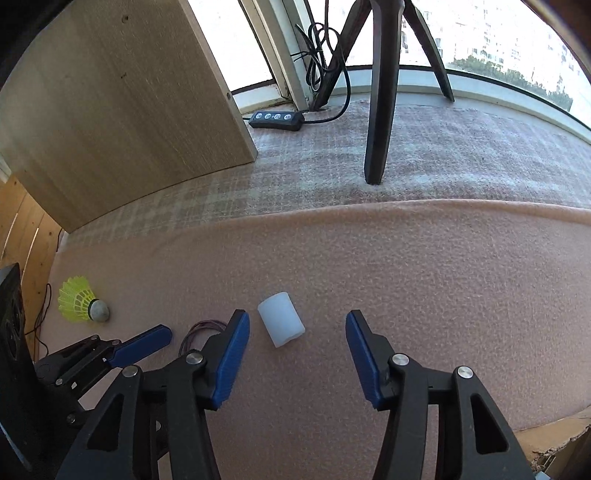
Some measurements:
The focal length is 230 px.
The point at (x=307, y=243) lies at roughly 16.0 centimetres from the camera.
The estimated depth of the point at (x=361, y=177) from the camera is 17.2 centimetres.
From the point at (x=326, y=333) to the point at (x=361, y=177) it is 12.3 centimetres.
